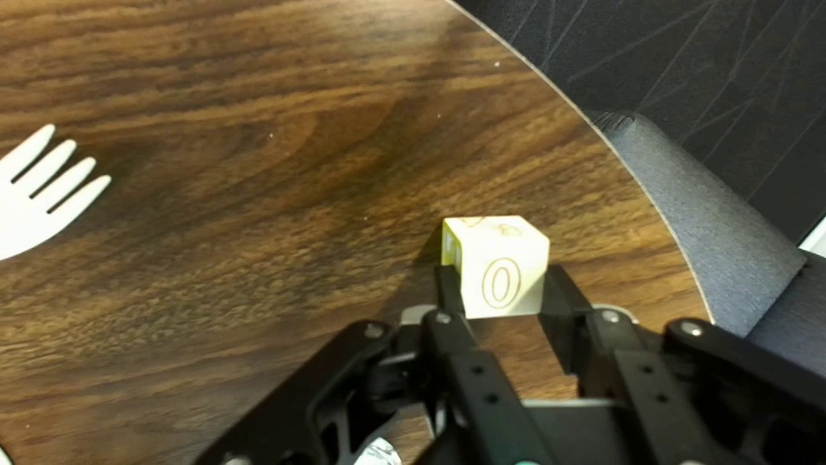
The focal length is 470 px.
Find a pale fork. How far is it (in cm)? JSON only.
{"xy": [30, 223], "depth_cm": 15.1}
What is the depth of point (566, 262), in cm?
20.1
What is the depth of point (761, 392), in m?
0.10
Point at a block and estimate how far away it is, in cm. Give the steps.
Location: (494, 246)
Edges: (456, 268), (547, 265)
Apparent size = sqrt((547 - 456)^2 + (268 - 265)^2) = 91 px
Real size: about 3.1 cm
Distance = focal length * real size / apparent size = 470 * 3.1 / 91 = 16.0 cm
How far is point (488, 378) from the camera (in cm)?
9.5
